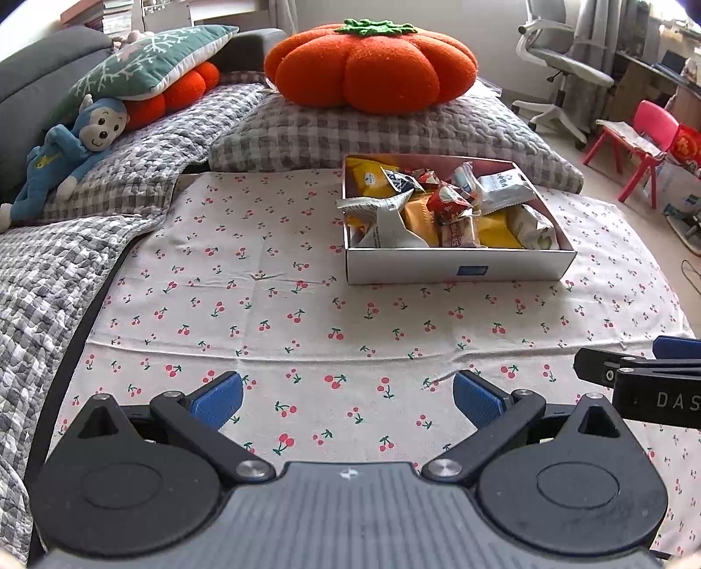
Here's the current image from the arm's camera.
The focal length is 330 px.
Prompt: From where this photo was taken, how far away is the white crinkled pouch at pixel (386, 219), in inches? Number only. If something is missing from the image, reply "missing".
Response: 11.1

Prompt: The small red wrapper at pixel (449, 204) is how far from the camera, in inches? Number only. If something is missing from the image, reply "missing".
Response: 12.0

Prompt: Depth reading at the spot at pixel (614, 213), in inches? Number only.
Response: 16.7

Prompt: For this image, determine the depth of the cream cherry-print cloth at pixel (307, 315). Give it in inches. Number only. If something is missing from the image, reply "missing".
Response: 12.0

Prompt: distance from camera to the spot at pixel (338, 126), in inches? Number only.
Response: 17.5

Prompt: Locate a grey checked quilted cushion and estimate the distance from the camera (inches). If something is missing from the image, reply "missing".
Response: (377, 131), 17.5 in

